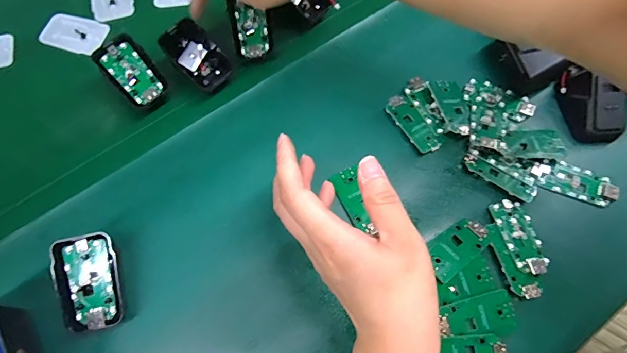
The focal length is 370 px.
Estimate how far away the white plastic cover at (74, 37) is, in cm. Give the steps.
Opposite edges: (45, 24), (103, 42)
Real span ~ 6.5 cm
Apparent span = sqrt((103 - 45)**2 + (42 - 24)**2) = 61 px
Distance = focal length * real span / apparent span = 370 * 6.5 / 61 = 39.4 cm
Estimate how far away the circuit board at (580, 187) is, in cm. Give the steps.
Opposite edges: (530, 168), (619, 197)
Real span ~ 8.2 cm
Apparent span = sqrt((619 - 530)**2 + (197 - 168)**2) = 94 px
Distance = focal length * real span / apparent span = 370 * 8.2 / 94 = 32.3 cm
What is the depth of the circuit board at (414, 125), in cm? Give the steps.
Opposite edges: (394, 95), (437, 149)
Real span ~ 6.5 cm
Apparent span = sqrt((437 - 394)**2 + (149 - 95)**2) = 69 px
Distance = focal length * real span / apparent span = 370 * 6.5 / 69 = 34.9 cm
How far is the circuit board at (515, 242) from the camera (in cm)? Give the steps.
Opposite edges: (501, 200), (540, 275)
Real span ~ 7.0 cm
Apparent span = sqrt((540 - 501)**2 + (275 - 200)**2) = 85 px
Distance = focal length * real span / apparent span = 370 * 7.0 / 85 = 30.5 cm
